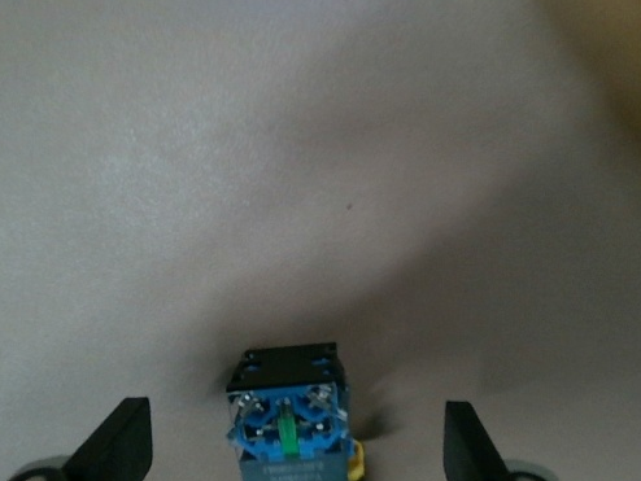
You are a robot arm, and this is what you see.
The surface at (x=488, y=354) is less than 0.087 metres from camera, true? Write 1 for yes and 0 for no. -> 0
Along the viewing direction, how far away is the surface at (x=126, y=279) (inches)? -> The camera is 7.0 inches from the surface at (x=126, y=279).
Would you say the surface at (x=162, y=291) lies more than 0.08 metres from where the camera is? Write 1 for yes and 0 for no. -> 1
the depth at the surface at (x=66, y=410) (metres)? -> Close to 0.192 metres.
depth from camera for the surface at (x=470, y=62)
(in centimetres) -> It's roughly 15.4 centimetres from the lens.
